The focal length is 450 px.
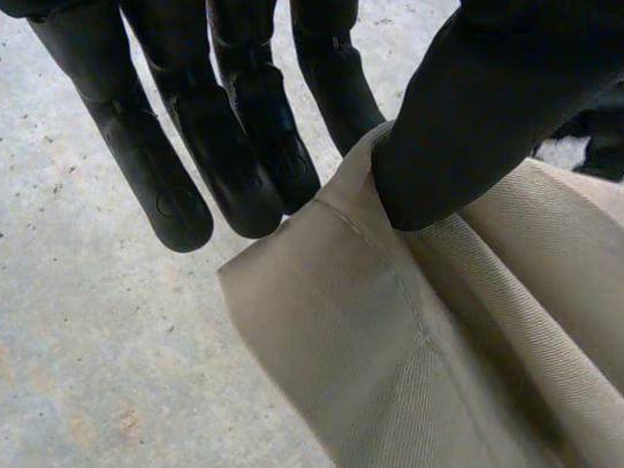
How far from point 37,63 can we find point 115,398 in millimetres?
568

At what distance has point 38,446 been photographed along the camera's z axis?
0.596 meters

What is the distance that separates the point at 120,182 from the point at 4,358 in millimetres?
305

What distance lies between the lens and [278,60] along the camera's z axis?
86.8cm

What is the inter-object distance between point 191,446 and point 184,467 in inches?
1.11

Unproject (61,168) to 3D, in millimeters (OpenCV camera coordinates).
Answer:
(-399, -105, 711)

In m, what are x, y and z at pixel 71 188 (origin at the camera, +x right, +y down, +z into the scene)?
(-0.379, -0.073, 0.706)

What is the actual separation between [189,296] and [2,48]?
52.5 centimetres

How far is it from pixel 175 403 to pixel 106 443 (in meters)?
0.104

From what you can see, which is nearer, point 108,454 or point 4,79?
point 108,454

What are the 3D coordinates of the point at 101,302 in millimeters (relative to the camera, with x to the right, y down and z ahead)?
(-314, 103, 667)

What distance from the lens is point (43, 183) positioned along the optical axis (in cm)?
69.8

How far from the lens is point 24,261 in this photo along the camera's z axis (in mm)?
658

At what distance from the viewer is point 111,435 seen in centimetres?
61.9

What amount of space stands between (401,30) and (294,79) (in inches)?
10.77

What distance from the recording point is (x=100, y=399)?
2.064 feet

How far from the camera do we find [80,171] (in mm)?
716

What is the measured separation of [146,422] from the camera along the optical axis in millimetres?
634

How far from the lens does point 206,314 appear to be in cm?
69.7
